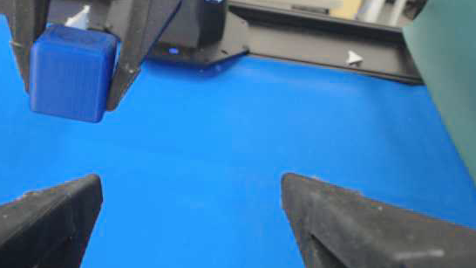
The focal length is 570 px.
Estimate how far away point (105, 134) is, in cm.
60.7
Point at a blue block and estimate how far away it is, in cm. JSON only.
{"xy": [73, 60], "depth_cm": 26.1}
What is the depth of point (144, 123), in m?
0.633
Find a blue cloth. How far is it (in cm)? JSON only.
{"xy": [193, 262], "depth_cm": 49.0}
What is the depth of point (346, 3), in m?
2.611
